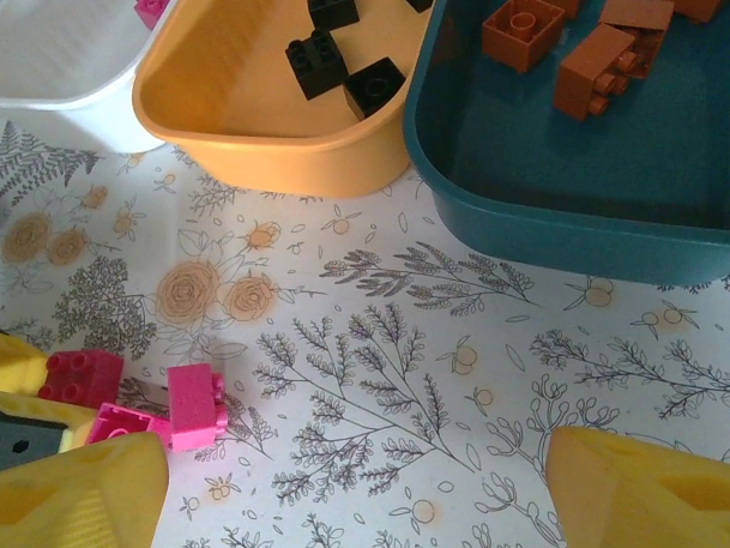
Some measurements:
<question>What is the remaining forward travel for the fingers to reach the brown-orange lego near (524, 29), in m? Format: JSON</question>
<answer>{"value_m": 0.217}</answer>
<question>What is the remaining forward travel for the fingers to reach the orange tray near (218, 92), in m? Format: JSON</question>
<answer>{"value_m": 0.266}</answer>
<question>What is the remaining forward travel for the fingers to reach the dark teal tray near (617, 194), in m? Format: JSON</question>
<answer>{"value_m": 0.153}</answer>
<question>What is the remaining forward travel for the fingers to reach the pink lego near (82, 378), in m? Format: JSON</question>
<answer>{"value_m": 0.128}</answer>
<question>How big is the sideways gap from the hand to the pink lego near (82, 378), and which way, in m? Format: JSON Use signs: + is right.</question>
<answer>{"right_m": -0.140}</answer>
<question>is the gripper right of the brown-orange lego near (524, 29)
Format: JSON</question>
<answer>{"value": false}</answer>
